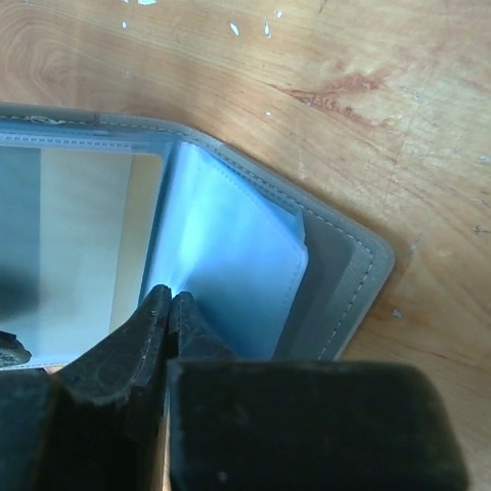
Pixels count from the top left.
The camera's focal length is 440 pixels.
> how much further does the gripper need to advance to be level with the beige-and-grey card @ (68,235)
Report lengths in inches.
That'd be 0.3 inches.
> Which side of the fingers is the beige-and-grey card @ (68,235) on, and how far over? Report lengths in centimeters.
Just about 3.3 centimeters left.
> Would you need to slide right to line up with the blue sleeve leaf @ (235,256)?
yes
